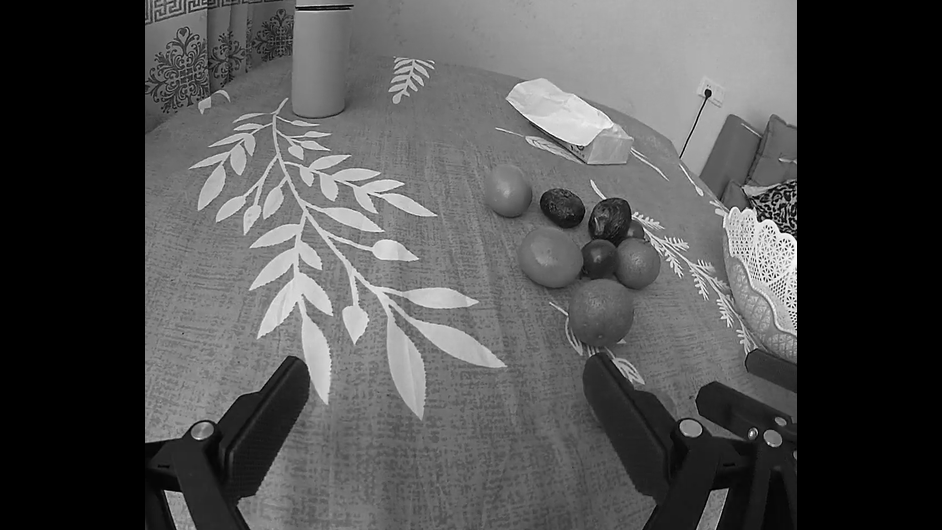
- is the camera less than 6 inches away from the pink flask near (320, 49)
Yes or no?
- no
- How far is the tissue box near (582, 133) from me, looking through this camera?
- 13.9 inches
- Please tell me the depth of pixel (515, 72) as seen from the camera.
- 39.8 inches
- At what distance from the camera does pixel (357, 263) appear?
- 7.7 inches
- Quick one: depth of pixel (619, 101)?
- 43.5 inches
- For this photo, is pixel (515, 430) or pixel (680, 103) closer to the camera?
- pixel (515, 430)
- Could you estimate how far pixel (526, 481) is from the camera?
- 4.9 inches
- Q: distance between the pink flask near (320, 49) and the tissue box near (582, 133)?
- 11.9 inches
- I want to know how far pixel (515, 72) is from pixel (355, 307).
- 43.2 inches
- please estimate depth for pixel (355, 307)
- 6.8 inches
